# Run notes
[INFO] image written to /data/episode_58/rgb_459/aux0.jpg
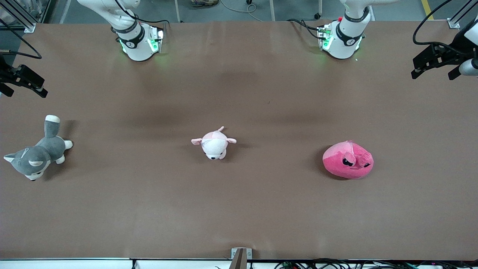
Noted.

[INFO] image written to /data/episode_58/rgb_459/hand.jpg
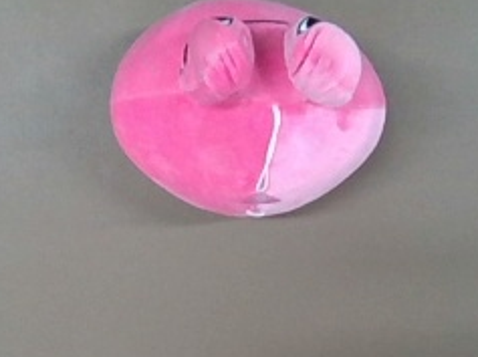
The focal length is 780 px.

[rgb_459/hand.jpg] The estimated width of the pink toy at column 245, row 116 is 18.3 cm.
